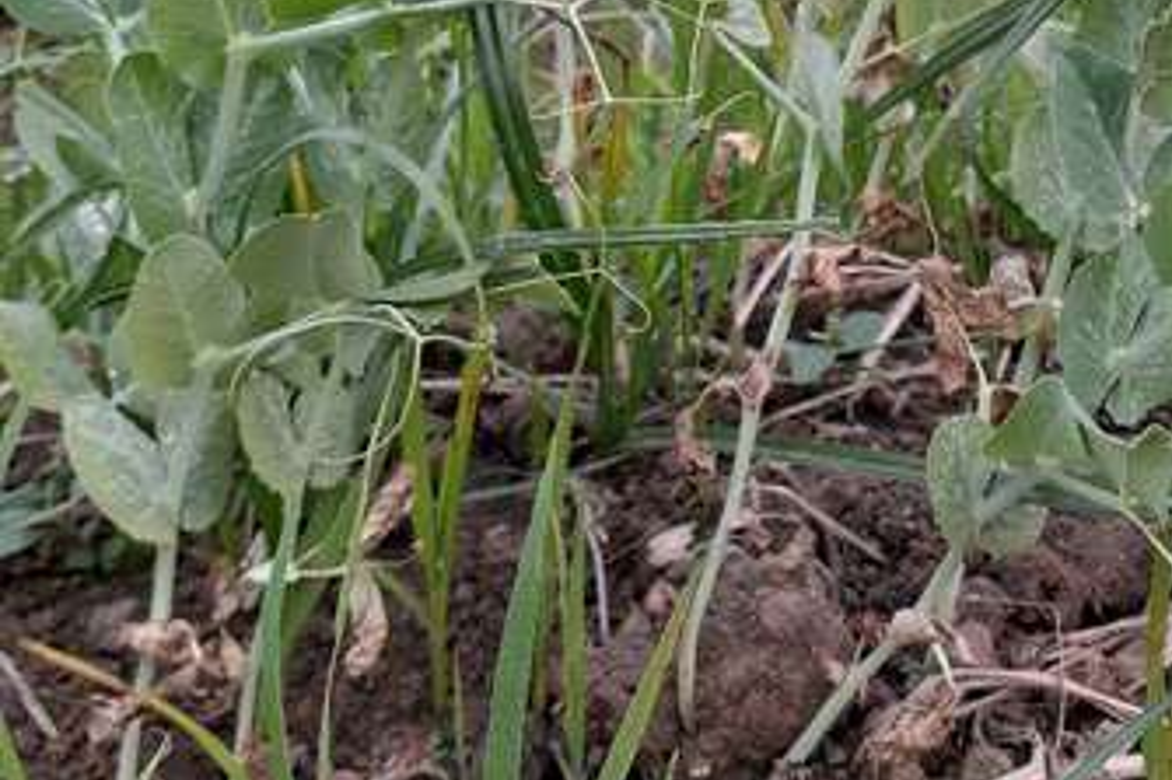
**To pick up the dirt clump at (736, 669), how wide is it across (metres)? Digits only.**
0.04

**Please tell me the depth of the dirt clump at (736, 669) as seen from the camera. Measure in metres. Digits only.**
0.64

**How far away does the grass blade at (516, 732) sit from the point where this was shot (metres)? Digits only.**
0.53

